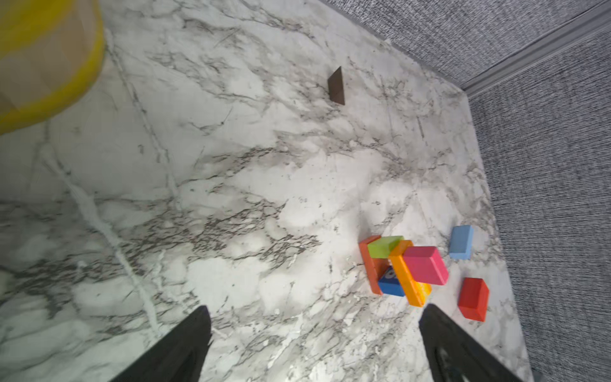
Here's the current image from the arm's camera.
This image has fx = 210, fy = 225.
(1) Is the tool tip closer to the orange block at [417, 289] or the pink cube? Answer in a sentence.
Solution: Of the orange block at [417, 289] and the pink cube, the one closer to the gripper's fingertips is the pink cube.
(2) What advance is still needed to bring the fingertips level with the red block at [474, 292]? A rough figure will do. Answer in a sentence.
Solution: Counting only the direction the gripper points, the red block at [474, 292] is ahead of the jaw tips by 19 centimetres.
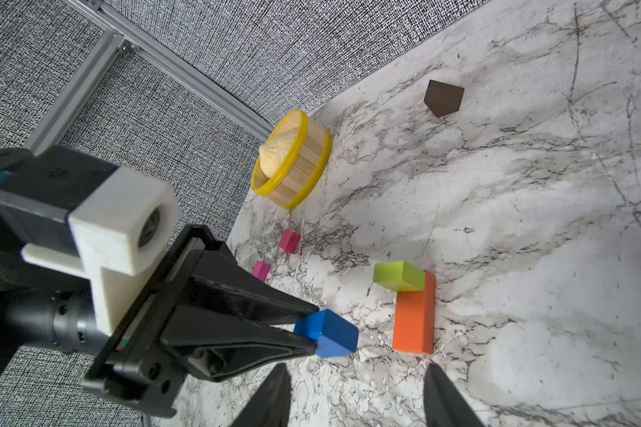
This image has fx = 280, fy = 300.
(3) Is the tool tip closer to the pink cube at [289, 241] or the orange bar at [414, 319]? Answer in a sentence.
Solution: Of the pink cube at [289, 241] and the orange bar at [414, 319], the one closer to the gripper's fingertips is the orange bar.
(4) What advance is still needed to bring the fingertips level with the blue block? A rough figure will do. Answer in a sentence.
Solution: Counting only the direction the gripper points, the blue block is ahead of the jaw tips by 6 centimetres.
